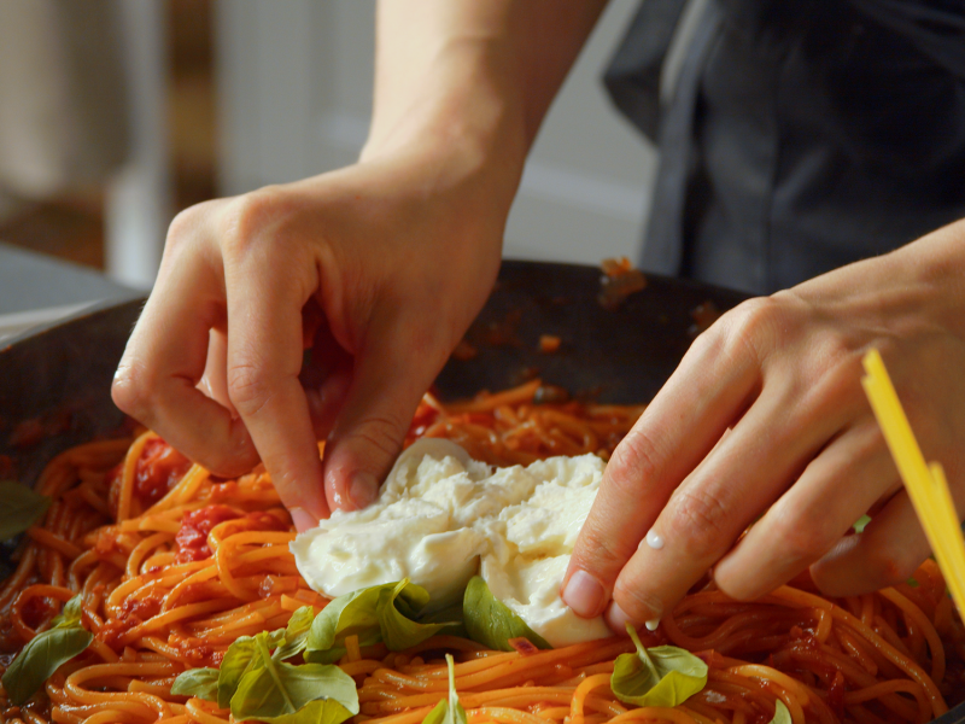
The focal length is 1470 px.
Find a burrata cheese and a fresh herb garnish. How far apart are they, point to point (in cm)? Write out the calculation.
Burrata cheese: at (463, 533), depth: about 45.3 cm
Fresh herb garnish: at (373, 620), depth: about 43.9 cm
Gap across the image: about 3.6 cm
Depth gap = 45.3 - 43.9 = 1.4 cm
Total distance = sqrt(gap across the image^2 + depth gap^2) = sqrt(3.6^2 + 1.4^2) = 3.9 cm
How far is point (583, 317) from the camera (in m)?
0.604
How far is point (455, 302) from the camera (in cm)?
52.5
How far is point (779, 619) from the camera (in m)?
0.469
